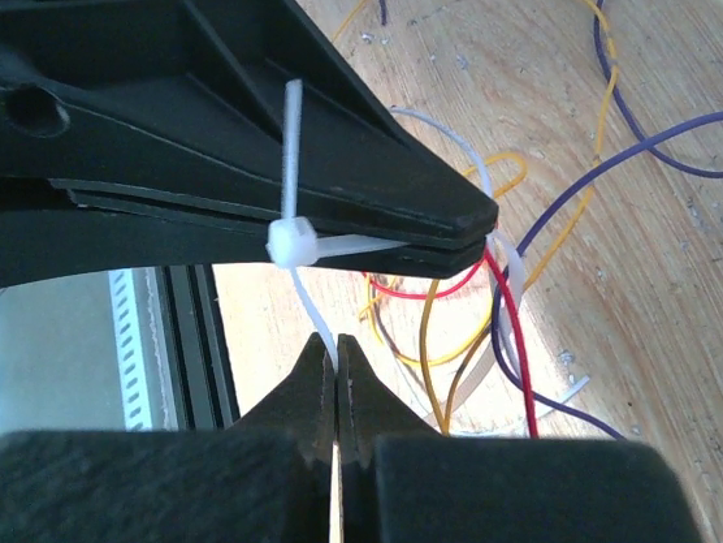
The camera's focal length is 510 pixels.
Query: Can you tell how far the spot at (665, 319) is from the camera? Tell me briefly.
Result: From the viewpoint of this photo, the spot at (665, 319) is 158 millimeters away.
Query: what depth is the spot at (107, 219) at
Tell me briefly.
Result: The spot at (107, 219) lies at roughly 98 millimeters from the camera.
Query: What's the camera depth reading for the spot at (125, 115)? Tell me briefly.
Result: Along the camera's viewing axis, the spot at (125, 115) is 86 millimeters out.
